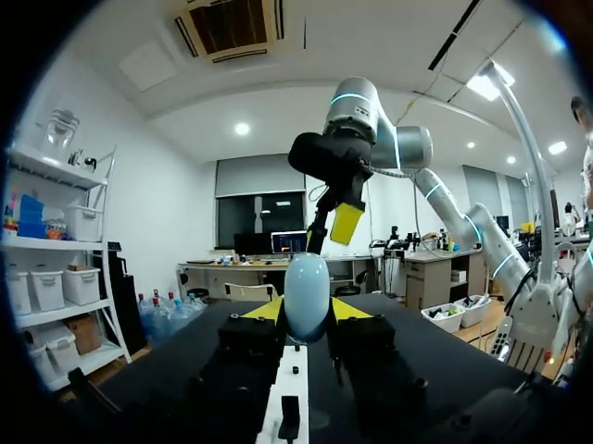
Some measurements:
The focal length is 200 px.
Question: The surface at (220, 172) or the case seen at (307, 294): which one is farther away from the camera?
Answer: The farther one is the surface at (220, 172).

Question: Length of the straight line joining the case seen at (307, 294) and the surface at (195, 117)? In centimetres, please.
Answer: Around 249.7 cm, point to point.

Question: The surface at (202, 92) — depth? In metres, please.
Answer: Roughly 1.473 m from the viewpoint.

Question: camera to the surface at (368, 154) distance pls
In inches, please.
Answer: The surface at (368, 154) sits about 10.8 in away.

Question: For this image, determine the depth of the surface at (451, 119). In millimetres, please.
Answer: Somewhere near 1714 mm.

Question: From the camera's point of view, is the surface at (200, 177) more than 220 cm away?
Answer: yes

